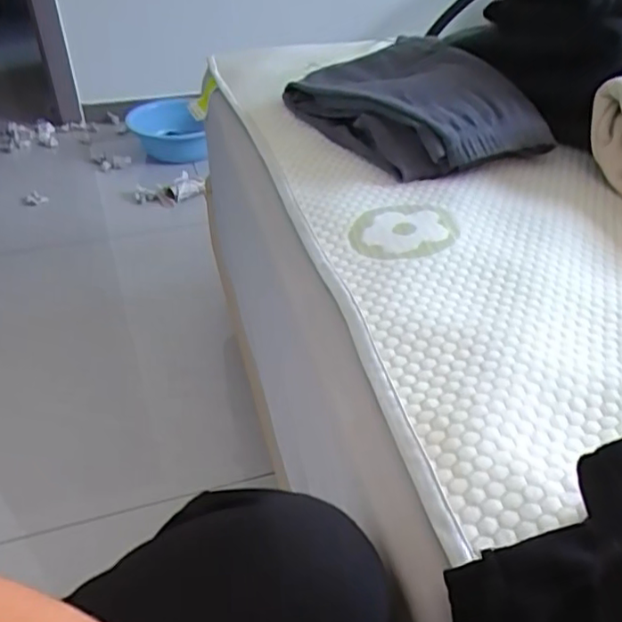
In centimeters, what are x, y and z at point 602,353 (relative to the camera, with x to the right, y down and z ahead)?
(21.6, 3.1, 43.8)

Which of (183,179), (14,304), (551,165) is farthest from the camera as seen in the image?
(183,179)

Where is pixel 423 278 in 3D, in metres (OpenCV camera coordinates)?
(0.094, -0.027, 0.492)

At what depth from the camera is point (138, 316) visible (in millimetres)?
1509

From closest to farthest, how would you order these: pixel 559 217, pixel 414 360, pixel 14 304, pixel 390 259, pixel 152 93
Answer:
pixel 414 360
pixel 390 259
pixel 559 217
pixel 14 304
pixel 152 93

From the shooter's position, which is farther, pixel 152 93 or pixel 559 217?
pixel 152 93

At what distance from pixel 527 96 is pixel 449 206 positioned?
26.5 centimetres

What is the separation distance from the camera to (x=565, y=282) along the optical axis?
1.621 feet

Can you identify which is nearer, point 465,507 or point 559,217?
point 465,507

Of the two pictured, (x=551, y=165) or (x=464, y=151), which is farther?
(x=551, y=165)

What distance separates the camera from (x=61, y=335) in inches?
59.45

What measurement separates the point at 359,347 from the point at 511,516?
0.158 meters

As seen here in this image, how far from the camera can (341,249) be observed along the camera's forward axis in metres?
0.533

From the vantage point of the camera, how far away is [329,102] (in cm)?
71.9

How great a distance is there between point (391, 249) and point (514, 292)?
0.109 m

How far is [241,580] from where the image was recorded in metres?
0.327

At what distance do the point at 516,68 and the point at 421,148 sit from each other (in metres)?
0.212

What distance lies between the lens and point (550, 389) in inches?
15.91

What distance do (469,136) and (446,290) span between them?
20.6 centimetres

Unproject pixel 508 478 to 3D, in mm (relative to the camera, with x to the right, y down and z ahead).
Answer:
(116, 99, 349)

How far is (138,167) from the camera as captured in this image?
6.915ft

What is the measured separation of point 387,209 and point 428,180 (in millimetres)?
70

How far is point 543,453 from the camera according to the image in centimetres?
36.5
